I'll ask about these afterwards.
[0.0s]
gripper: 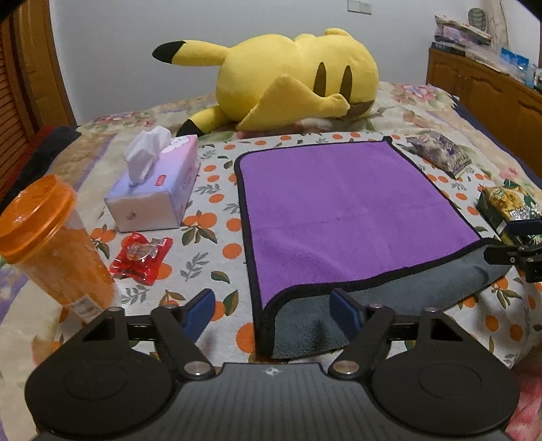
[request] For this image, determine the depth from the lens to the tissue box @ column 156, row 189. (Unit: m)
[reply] 0.253 meters
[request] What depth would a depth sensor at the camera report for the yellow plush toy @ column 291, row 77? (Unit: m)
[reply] 0.387 meters
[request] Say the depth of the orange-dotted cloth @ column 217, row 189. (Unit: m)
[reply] 0.343 meters
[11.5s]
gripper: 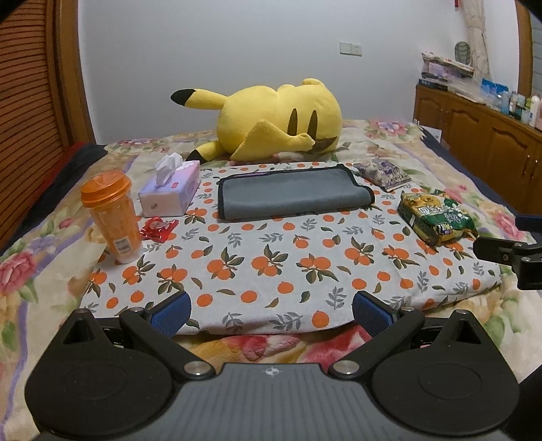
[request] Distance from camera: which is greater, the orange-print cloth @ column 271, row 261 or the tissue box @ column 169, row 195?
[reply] the tissue box
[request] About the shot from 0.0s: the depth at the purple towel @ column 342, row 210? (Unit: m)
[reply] 0.295 meters
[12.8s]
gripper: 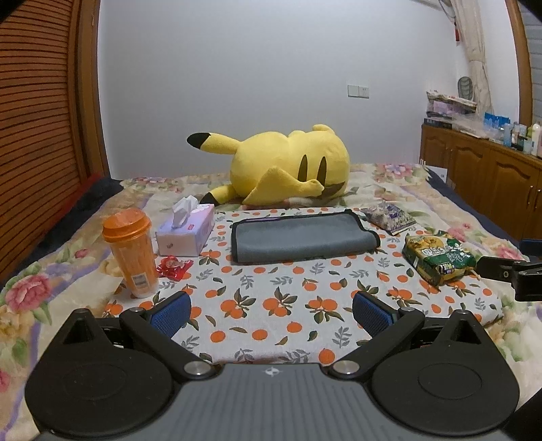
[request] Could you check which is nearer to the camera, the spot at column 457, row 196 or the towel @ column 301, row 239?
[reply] the towel @ column 301, row 239
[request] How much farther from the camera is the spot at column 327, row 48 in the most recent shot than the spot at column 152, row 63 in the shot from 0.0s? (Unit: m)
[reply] 0.268 meters
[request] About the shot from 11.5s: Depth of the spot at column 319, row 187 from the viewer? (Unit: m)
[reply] 0.521 meters
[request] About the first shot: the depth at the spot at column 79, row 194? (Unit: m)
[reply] 0.370 meters
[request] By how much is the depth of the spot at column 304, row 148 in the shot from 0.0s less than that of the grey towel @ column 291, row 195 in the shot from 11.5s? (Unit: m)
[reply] 0.074 meters
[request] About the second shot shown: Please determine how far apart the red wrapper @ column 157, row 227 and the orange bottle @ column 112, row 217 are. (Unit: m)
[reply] 0.112 meters
